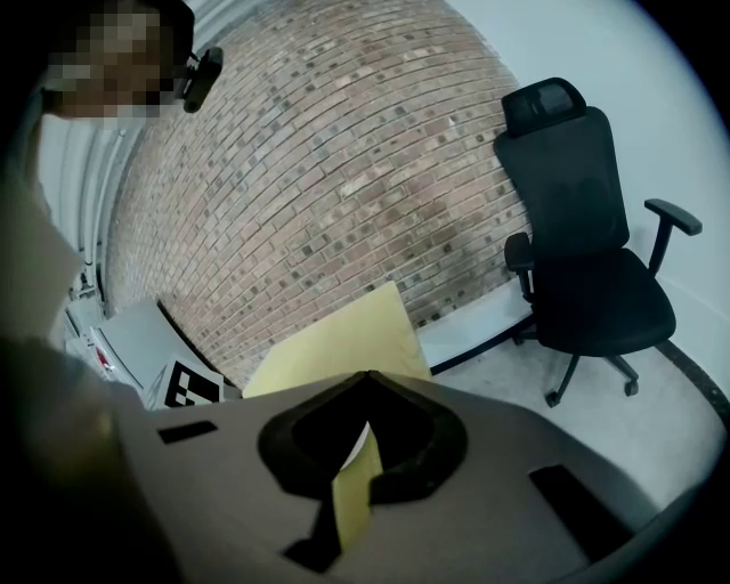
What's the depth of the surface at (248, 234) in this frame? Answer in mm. I'd estimate 690 millimeters.
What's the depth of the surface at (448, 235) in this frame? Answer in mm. I'd estimate 688 millimeters.
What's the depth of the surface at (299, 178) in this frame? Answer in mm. I'd estimate 604 millimeters.
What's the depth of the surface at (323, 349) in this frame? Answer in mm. I'd estimate 436 millimeters.
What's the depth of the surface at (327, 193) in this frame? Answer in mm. I'd estimate 631 millimeters.
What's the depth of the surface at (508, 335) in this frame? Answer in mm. I'd estimate 823 millimeters.
